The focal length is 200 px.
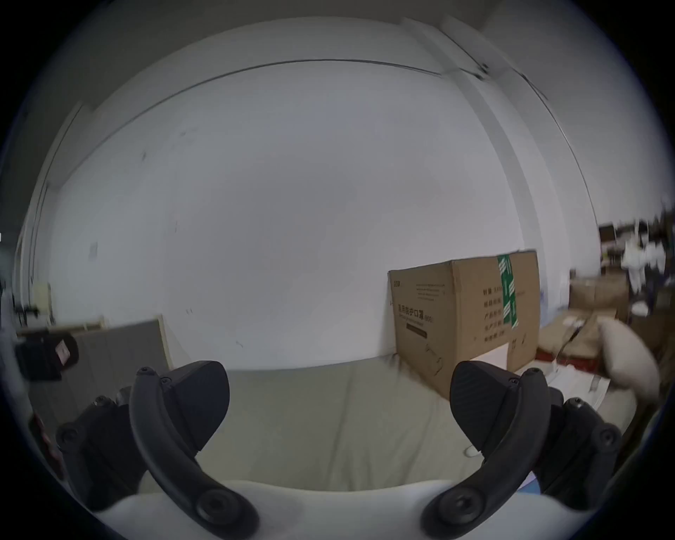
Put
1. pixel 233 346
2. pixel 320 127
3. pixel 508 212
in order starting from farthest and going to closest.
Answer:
1. pixel 508 212
2. pixel 320 127
3. pixel 233 346

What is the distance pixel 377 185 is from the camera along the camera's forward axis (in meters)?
1.187

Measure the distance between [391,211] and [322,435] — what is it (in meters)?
1.188

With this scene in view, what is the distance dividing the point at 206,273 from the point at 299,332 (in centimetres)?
67.1

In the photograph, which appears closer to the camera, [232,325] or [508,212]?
[232,325]

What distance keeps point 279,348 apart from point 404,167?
141.0cm

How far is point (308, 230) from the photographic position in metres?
1.131

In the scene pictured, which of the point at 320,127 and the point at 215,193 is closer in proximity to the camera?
the point at 215,193

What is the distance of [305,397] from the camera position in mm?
718

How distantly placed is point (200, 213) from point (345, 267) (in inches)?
39.60

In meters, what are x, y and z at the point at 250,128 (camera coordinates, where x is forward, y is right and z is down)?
(1.145, -0.644, -1.051)

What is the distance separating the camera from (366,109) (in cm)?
122.8

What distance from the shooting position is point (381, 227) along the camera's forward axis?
1.171 meters

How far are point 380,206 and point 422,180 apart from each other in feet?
1.330

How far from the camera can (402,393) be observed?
2.147 ft

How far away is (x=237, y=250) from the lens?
1.083 meters

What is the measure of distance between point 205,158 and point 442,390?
1921 millimetres

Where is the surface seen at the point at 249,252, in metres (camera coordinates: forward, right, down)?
(1.089, -0.513, -0.103)

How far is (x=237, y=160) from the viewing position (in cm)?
112.0

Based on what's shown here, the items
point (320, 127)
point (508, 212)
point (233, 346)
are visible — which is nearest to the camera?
point (233, 346)

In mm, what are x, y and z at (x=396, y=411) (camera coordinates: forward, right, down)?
(548, 201, 478)

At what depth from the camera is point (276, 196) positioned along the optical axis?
3.700 ft

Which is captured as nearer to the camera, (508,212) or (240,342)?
(240,342)
